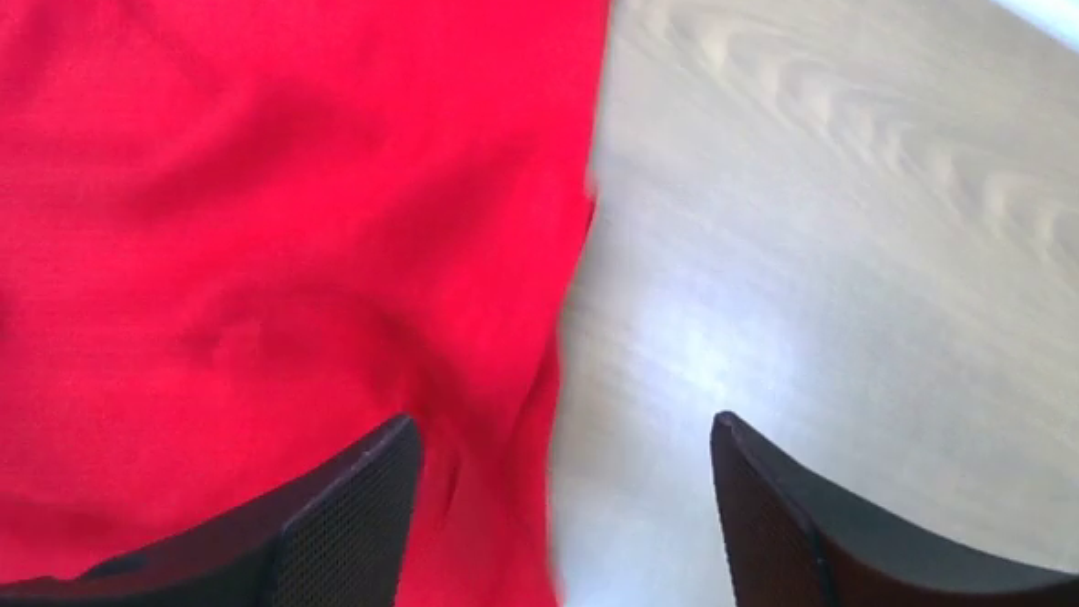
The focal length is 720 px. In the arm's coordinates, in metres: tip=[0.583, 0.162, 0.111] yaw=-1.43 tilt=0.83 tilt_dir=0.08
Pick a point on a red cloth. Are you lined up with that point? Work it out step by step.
Red cloth: pixel (299, 116)
Spot straight below the gripper: (553, 383)
Error right in the image ≈ -0.076 m
Error up in the image ≈ 0.083 m
Image right, in the arm's axes = (cos(yaw), sin(yaw)) = (cos(-1.43), sin(-1.43)) = (0.140, -0.990)
Image up, in the arm's axes = (-sin(yaw), cos(yaw)) = (0.990, 0.140)
Move = error right × image right + error up × image up = -0.076 × (0.140, -0.990) + 0.083 × (0.990, 0.140) = (0.072, 0.087) m
Goal = tip + move = (0.583, 0.162) + (0.072, 0.087) = (0.655, 0.249) m
Length of the move = √(0.072² + 0.087²) = 0.113 m
Lined up (within 0.02 m)? 0.113 ≥ 0.02, so no
